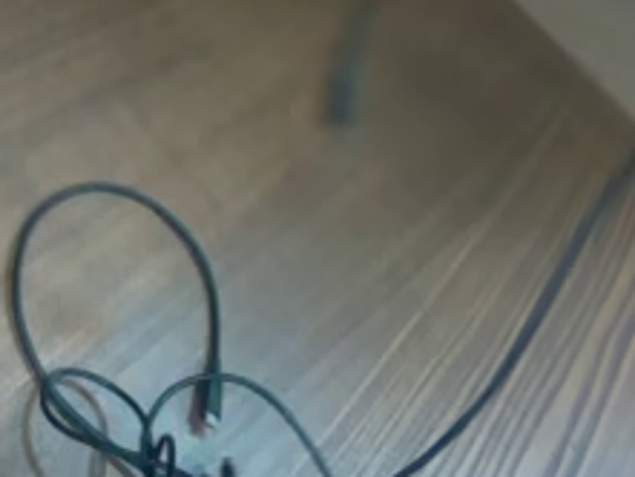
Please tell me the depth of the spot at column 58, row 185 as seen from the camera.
19.3 in
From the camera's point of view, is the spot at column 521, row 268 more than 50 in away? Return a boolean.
False
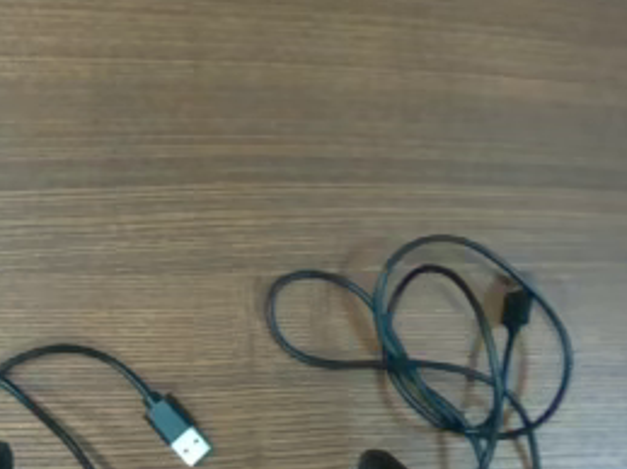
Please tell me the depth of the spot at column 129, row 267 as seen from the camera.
13.6 in
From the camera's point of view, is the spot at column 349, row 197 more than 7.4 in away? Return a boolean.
True
